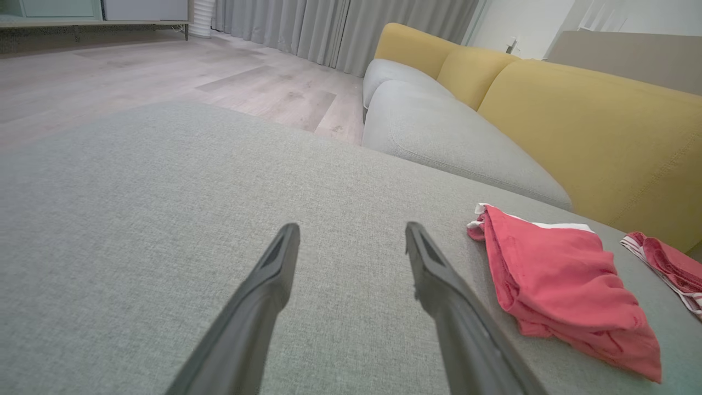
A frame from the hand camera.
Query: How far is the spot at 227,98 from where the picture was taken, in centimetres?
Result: 149.8 centimetres
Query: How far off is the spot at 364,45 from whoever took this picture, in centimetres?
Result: 327.6 centimetres
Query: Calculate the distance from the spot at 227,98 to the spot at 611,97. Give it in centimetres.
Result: 167.2 centimetres
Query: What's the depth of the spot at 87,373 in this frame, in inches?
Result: 5.2 inches
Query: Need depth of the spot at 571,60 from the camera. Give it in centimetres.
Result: 136.7 centimetres
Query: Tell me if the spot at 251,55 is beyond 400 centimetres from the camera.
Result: no
